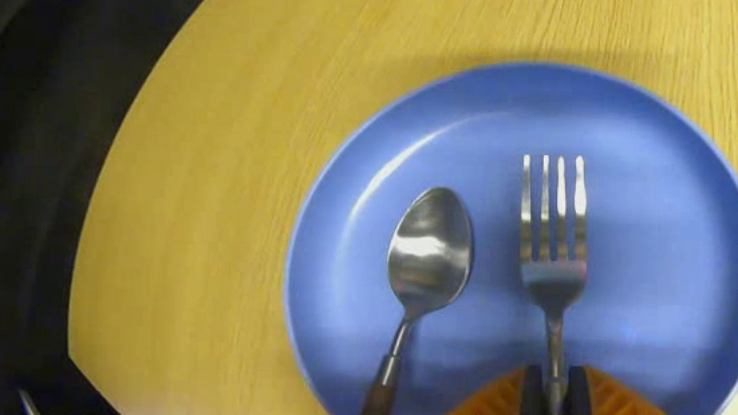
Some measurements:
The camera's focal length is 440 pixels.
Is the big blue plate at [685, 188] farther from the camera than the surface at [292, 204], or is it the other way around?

the surface at [292, 204]

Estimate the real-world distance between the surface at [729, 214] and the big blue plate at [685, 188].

1.0 inches

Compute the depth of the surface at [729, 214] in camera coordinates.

5.1 inches

